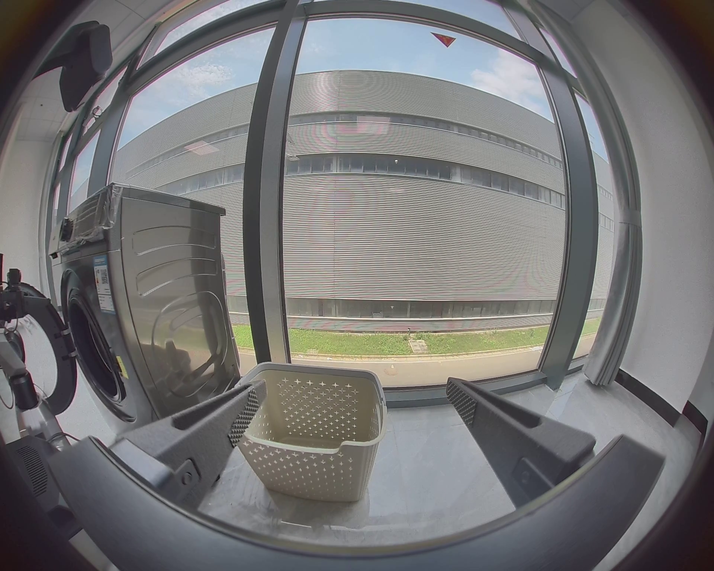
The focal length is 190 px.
Could you work out the distance between the spot at pixel (x=386, y=190) and the spot at pixel (x=281, y=451)? (Unit: m) Answer in JSON. -> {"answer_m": 0.835}
Looking at this photo, what's the depth of the spot at pixel (x=509, y=200)? (Unit: m) Answer in JSON. -> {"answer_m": 0.672}
What is the distance between the spot at pixel (x=369, y=371) and the spot at pixel (x=427, y=260), measured point to point? (Unit: m) Answer in JSON. -> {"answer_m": 0.464}
Which object lies further away from the lens, the spot at pixel (x=380, y=239) or the spot at pixel (x=369, y=371)? Answer in JSON. -> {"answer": "spot at pixel (x=380, y=239)"}
Depth-wise, the spot at pixel (x=341, y=366) or the spot at pixel (x=281, y=451): which comes first? Answer in JSON. -> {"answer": "spot at pixel (x=281, y=451)"}
how about the spot at pixel (x=427, y=260), is it farther than 1.6 m from the camera
Answer in JSON. -> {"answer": false}
What is the depth value of the spot at pixel (x=386, y=190)? (Unit: m) Answer in JSON. -> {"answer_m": 0.674}
